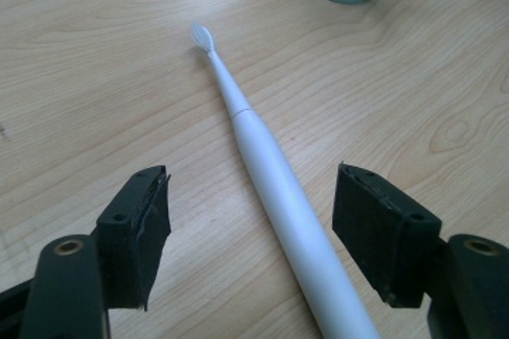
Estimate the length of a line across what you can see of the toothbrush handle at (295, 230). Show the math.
Actual span ≈ 2.4 cm
Opposite edges: (280, 239), (317, 219)
Span in the image = √((317 − 280)² + (239 − 219)²) = 42 px
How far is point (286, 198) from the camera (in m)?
0.177
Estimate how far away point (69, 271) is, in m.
0.060
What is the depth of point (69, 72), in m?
0.222
